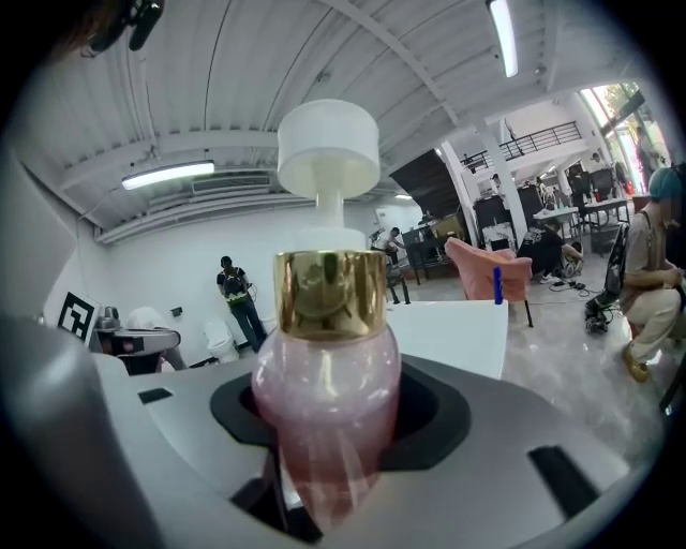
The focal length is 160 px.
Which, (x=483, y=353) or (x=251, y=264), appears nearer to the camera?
(x=483, y=353)

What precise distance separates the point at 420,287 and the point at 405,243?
1134 millimetres

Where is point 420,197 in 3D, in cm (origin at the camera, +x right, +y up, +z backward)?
(215.6, 205.1, -405.8)

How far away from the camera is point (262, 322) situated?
2366 millimetres

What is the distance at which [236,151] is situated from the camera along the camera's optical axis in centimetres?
176.1

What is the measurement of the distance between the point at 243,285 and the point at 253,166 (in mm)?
1900

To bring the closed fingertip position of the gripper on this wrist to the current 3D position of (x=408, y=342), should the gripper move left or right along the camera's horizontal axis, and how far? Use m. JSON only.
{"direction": "right", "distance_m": 0.291}

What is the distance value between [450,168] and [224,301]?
16.785 ft

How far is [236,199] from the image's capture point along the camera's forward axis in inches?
95.43

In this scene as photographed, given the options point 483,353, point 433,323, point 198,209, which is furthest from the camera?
point 198,209

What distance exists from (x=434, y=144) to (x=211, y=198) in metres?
4.217

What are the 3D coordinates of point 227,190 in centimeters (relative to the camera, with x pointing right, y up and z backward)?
(-194.8, 136.4, -222.7)

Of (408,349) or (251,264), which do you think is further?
(251,264)

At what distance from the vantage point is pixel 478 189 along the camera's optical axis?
3032mm

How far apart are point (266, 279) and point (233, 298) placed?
0.913 m

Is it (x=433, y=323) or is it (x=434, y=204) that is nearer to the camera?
(x=433, y=323)

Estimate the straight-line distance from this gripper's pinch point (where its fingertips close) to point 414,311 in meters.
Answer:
0.931

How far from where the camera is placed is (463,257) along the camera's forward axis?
1204mm

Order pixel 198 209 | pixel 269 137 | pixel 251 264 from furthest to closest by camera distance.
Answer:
pixel 251 264 → pixel 198 209 → pixel 269 137

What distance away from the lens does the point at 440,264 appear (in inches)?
116.66

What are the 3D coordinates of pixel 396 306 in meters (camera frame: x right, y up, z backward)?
(0.366, -0.243, -1.086)

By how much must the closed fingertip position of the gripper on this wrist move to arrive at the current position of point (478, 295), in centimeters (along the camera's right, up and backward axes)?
(117.8, -15.7, -105.5)

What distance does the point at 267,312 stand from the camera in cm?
292.5

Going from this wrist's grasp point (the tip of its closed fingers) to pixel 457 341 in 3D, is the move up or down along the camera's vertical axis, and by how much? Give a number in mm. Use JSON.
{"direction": "down", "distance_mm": 217}

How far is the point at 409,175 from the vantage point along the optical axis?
3622 mm

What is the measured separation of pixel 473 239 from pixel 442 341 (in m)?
3.212

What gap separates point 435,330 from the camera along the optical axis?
0.648m
